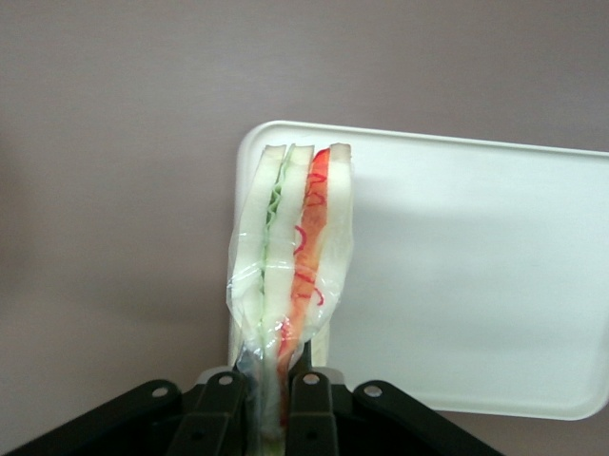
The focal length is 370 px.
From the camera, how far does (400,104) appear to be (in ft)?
1.033

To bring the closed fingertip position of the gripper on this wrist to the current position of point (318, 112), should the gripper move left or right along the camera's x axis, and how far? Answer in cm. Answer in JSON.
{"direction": "right", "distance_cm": 2.2}

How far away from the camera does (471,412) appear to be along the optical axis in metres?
0.382

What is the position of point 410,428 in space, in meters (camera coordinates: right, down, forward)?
(0.026, 0.050, 0.093)

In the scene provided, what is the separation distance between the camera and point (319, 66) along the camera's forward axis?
1.012 ft

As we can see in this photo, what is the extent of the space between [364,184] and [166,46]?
0.670 feet

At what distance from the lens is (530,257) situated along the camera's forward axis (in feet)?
1.126

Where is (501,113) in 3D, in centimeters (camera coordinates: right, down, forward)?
(16.7, -10.3, 31.5)

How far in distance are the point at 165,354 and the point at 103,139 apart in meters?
0.215

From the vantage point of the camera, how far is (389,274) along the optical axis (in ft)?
1.138

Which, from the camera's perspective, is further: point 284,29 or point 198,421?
point 284,29

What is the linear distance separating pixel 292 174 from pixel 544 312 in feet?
1.037

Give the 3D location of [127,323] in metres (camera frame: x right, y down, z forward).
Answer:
(-0.178, 0.090, 0.365)

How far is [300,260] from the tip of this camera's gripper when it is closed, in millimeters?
44

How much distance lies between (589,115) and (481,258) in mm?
151

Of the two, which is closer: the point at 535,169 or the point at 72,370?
the point at 535,169

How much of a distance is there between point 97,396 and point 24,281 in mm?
139

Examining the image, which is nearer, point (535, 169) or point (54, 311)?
point (535, 169)

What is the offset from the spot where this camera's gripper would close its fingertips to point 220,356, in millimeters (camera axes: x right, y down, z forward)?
(-76, 73, 208)

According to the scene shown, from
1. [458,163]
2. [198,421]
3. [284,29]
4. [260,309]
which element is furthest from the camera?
[458,163]

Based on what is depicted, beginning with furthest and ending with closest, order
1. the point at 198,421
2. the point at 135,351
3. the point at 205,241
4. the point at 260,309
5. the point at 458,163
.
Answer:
the point at 135,351, the point at 205,241, the point at 458,163, the point at 260,309, the point at 198,421

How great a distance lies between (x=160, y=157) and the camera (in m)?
0.327

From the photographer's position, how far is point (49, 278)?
0.355 metres

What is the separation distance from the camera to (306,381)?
115 mm

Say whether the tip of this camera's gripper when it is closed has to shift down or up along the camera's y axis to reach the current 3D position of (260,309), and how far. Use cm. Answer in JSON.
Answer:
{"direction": "up", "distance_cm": 2.4}

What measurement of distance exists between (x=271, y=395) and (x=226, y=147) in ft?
0.805

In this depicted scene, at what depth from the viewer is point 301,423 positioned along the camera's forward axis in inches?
3.53
